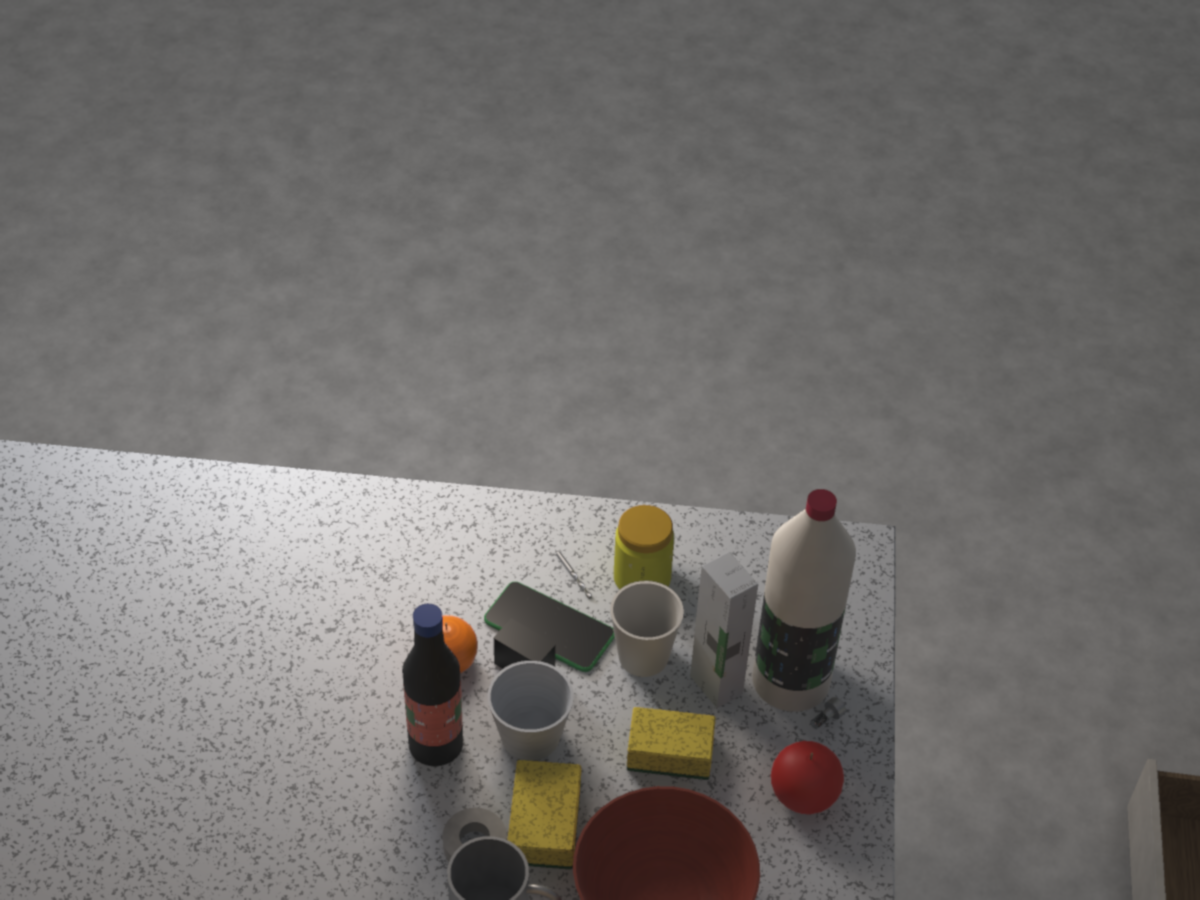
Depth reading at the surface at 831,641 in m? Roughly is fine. Approx. 2.1 meters.
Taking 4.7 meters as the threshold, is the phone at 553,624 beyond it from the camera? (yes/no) No.
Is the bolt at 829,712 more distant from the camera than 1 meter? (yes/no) Yes.
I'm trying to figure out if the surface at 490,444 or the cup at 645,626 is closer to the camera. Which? The cup at 645,626.
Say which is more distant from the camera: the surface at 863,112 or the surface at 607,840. The surface at 863,112.
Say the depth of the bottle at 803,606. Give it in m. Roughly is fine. Approx. 2.0 meters.
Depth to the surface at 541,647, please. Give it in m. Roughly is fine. Approx. 2.2 meters.
